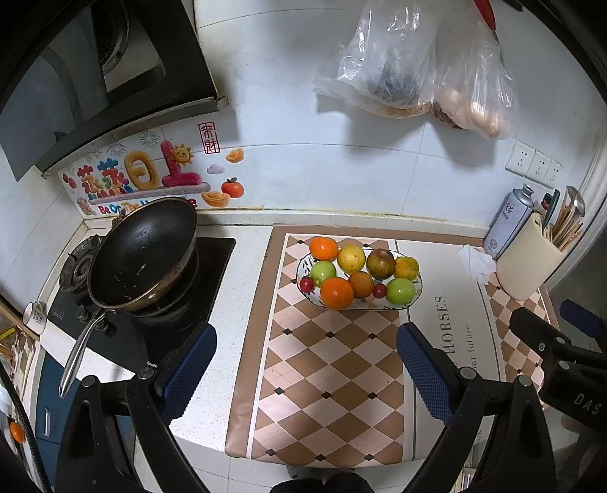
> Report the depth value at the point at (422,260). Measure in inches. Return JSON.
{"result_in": 20.9}
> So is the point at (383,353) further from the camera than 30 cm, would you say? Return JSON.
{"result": true}
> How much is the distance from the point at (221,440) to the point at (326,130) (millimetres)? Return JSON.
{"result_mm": 619}
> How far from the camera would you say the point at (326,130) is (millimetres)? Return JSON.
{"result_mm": 419}
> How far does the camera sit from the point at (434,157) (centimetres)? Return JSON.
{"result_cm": 42.7}
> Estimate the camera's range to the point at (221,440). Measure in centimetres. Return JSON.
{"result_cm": 29.1}
